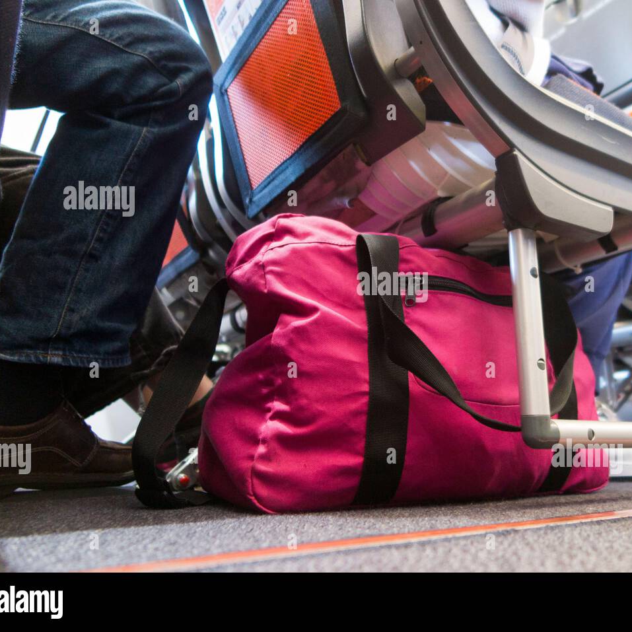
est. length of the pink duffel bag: 0.453 m
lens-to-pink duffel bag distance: 0.659 m
